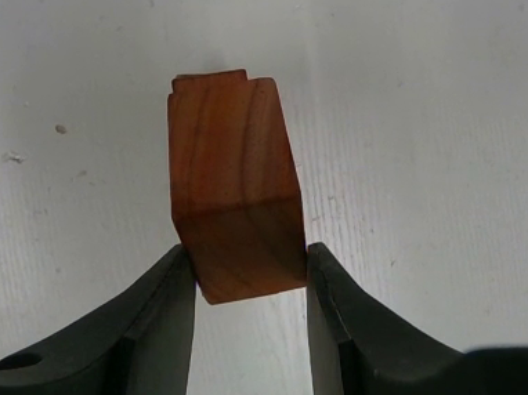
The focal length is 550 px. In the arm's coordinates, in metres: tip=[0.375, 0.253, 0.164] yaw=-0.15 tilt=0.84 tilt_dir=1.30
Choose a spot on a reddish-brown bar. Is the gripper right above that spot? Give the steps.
Reddish-brown bar: pixel (235, 196)
Where the gripper would land: (251, 256)
Error right in the image ≈ -0.005 m
Error up in the image ≈ 0.017 m
Image right, in the arm's axes = (cos(yaw), sin(yaw)) = (cos(-0.15), sin(-0.15)) = (0.989, -0.149)
Image up, in the arm's axes = (-sin(yaw), cos(yaw)) = (0.149, 0.989)
Move = error right × image right + error up × image up = -0.005 × (0.989, -0.149) + 0.017 × (0.149, 0.989) = (-0.002, 0.018) m
Goal = tip + move = (0.375, 0.253) + (-0.002, 0.018) = (0.373, 0.271) m
Distance to move = √((-0.002)² + 0.018²) = 0.018 m
Lined up (within 0.02 m)? 0.018 < 0.02, so yes
